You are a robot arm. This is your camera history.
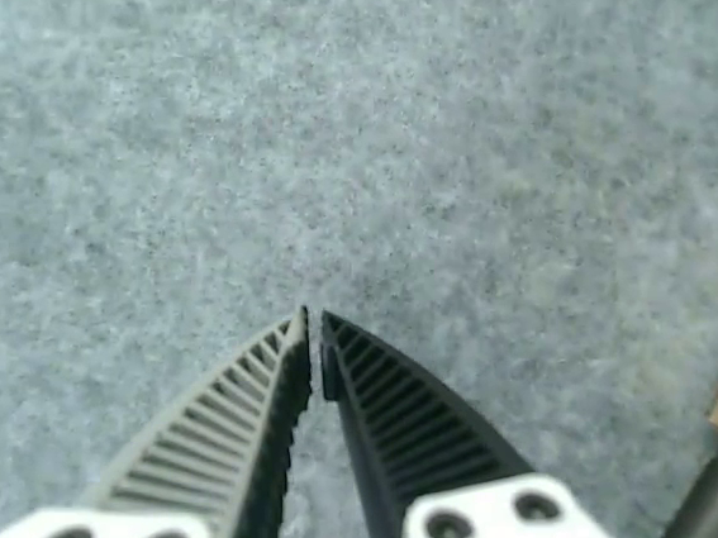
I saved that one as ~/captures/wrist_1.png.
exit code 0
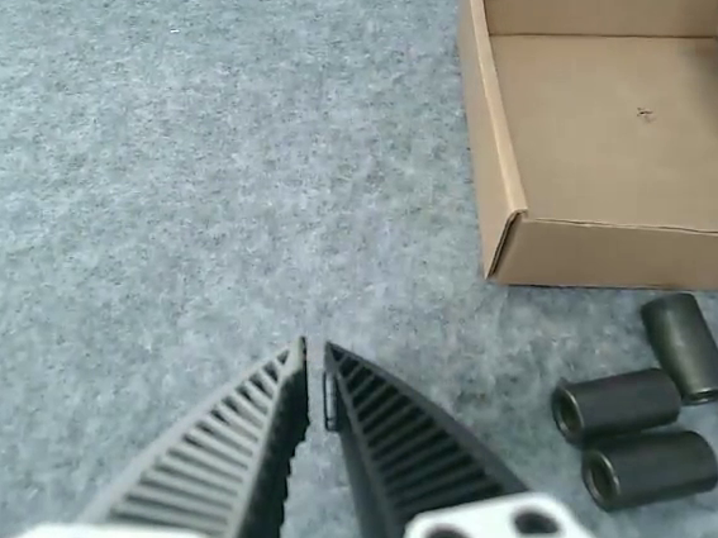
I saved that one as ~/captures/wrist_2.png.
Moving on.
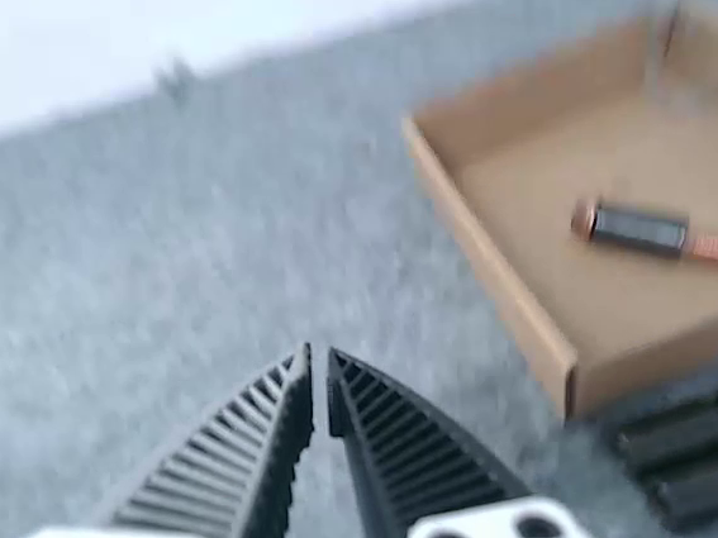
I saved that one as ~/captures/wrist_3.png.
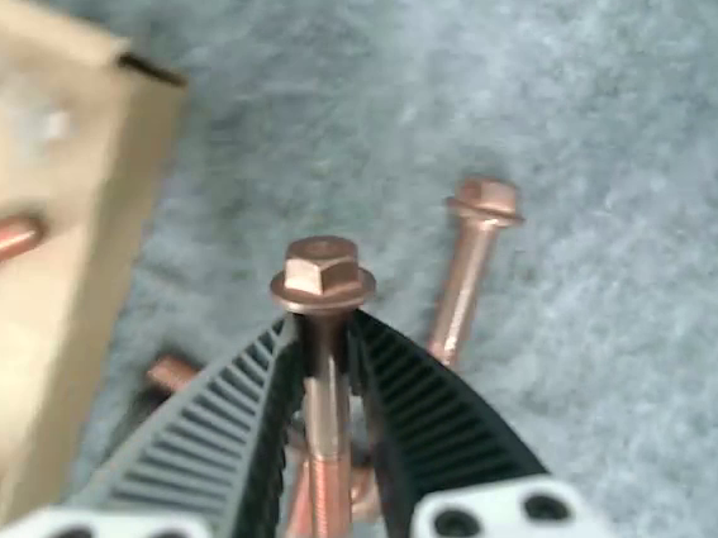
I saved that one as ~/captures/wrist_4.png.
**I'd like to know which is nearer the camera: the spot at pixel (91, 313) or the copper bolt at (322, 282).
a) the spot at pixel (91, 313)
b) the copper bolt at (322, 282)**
b) the copper bolt at (322, 282)

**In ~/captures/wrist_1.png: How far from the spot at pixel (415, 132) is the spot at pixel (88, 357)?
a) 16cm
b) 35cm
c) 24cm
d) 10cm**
d) 10cm

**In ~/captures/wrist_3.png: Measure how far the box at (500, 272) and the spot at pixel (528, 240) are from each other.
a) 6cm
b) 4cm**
a) 6cm

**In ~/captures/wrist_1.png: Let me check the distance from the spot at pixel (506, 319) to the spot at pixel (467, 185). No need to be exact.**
4cm

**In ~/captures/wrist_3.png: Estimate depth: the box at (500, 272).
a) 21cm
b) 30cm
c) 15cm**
a) 21cm

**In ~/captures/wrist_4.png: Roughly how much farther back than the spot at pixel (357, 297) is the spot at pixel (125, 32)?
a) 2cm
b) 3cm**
b) 3cm

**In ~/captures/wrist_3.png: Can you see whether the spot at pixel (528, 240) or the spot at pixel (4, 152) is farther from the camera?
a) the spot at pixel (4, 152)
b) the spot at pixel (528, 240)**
a) the spot at pixel (4, 152)

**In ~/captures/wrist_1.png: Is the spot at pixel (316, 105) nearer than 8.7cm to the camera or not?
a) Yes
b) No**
b) No

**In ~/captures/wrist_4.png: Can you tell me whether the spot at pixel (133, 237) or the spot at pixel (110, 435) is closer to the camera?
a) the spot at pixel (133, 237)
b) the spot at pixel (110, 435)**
a) the spot at pixel (133, 237)

